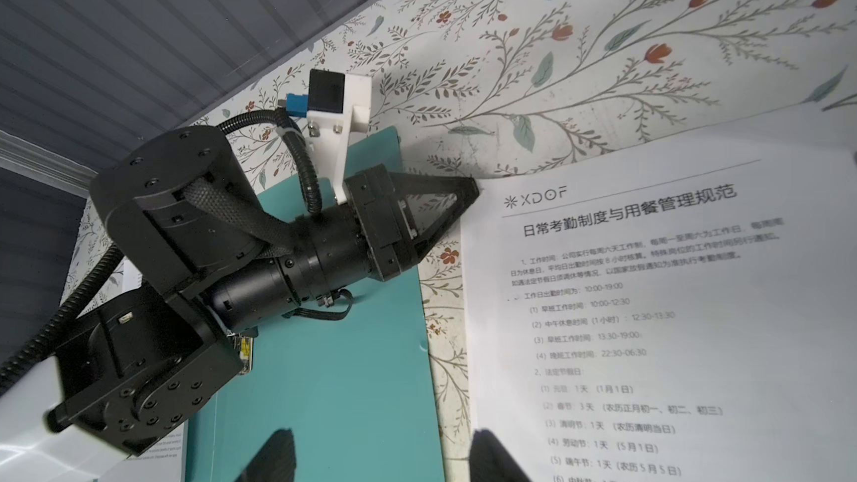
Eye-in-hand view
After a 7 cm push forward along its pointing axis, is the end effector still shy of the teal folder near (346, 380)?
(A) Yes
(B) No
(A) Yes
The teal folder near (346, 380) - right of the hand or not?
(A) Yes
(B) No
(B) No
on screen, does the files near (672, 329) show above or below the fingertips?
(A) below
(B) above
(B) above
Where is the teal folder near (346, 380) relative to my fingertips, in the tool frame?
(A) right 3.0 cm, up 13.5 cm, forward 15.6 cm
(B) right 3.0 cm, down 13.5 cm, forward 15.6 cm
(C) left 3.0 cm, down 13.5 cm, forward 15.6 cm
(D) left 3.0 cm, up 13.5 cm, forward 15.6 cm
(C) left 3.0 cm, down 13.5 cm, forward 15.6 cm
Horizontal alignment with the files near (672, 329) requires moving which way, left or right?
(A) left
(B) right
(B) right
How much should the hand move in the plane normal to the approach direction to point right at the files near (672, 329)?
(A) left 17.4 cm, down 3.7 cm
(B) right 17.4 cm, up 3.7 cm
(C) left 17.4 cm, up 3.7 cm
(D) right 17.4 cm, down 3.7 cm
(D) right 17.4 cm, down 3.7 cm
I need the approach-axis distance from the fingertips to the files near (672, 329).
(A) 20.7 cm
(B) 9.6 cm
(B) 9.6 cm
